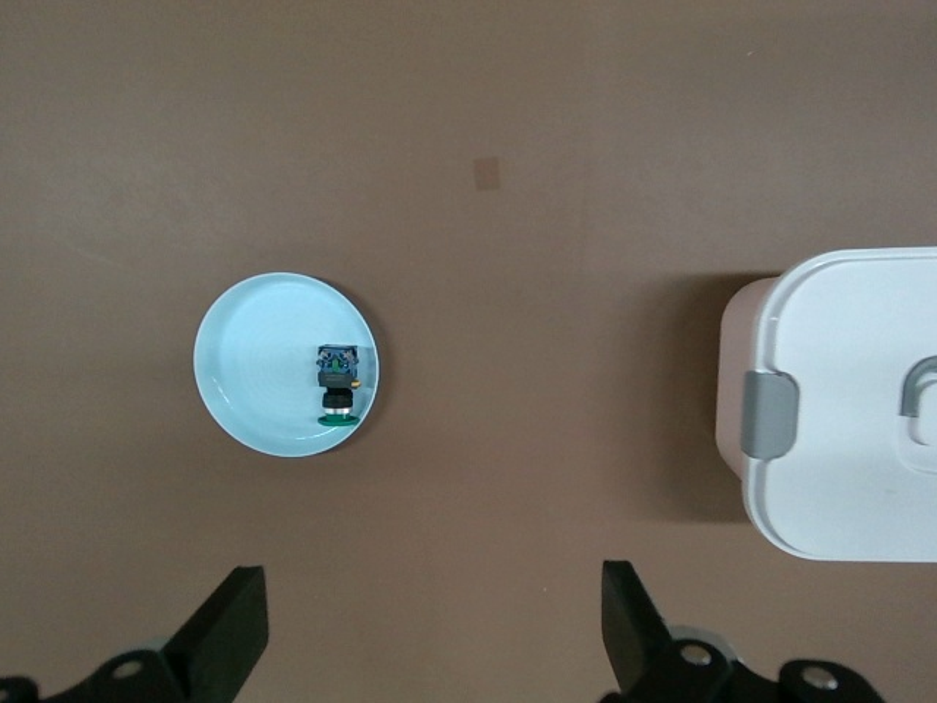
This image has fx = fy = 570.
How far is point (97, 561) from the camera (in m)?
0.619
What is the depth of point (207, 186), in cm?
55.2
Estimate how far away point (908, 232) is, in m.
0.537
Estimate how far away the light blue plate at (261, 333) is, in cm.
57.3
